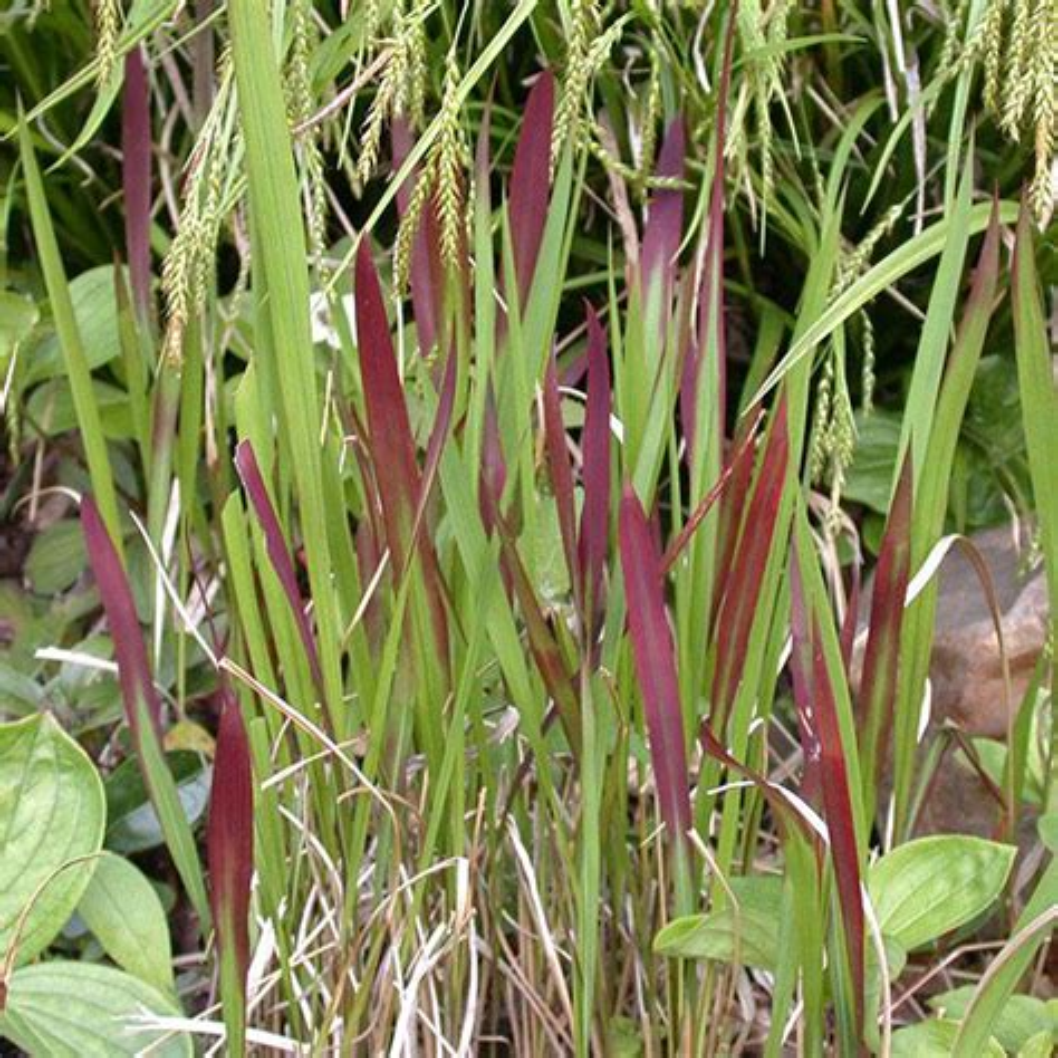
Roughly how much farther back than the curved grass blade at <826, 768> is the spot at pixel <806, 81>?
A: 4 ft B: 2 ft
B
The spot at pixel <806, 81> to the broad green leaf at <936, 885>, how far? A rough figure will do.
2 ft
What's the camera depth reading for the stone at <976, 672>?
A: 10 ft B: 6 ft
B
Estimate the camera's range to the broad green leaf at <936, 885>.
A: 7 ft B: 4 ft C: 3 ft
B
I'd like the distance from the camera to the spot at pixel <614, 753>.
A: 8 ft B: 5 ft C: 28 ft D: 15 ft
B
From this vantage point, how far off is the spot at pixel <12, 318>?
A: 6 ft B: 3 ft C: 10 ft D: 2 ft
A
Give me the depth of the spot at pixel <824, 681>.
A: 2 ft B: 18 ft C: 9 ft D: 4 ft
D
